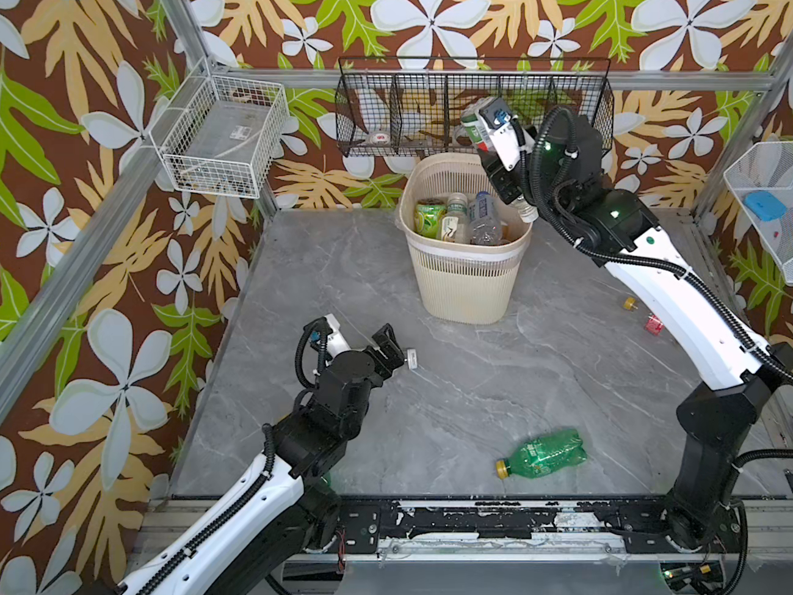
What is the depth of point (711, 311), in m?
0.474
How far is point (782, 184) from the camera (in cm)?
93.6
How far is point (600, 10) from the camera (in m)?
0.847
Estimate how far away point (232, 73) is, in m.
0.940
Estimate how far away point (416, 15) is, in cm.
85.4
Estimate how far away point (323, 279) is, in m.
1.088
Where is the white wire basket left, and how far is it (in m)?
(220, 134), 0.870 m
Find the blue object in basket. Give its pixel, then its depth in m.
(763, 204), 0.874 m
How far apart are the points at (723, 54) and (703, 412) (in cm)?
77.5
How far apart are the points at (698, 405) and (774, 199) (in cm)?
59.1
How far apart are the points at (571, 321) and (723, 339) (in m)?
0.558
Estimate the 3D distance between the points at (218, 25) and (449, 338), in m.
0.783
